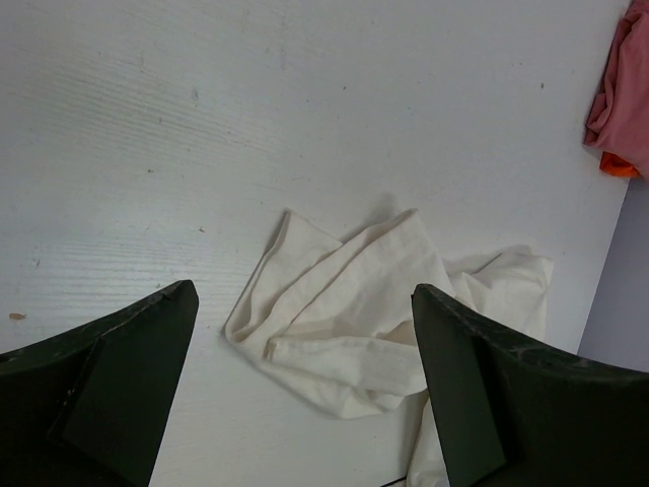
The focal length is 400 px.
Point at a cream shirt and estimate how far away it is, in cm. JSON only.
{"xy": [355, 294], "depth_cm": 32.4}
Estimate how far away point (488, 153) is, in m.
0.418
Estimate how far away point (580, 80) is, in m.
0.502
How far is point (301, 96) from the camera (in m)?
0.272
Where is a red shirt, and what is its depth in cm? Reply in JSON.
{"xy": [624, 91], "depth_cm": 52.2}
